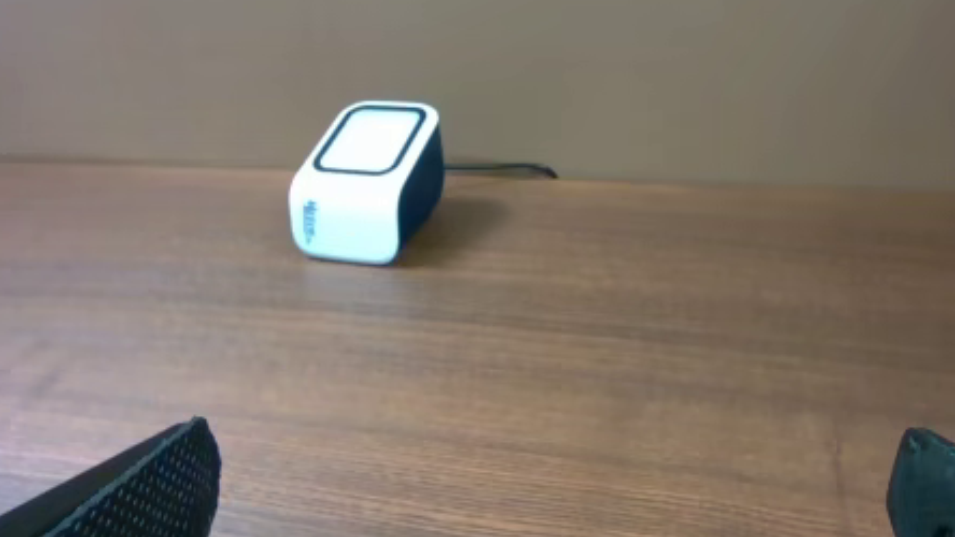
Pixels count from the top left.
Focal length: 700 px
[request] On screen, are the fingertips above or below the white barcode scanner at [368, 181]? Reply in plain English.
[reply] The fingertips appear below the white barcode scanner at [368, 181] in the photo.
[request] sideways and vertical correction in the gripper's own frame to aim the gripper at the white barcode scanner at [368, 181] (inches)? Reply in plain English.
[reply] To line the gripper up with the white barcode scanner at [368, 181] in its own frame, it should move 5.4 in left and 4.8 in down.
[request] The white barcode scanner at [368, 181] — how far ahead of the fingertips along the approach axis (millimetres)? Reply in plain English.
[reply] The axial distance from the jaws to the white barcode scanner at [368, 181] is 388 mm.
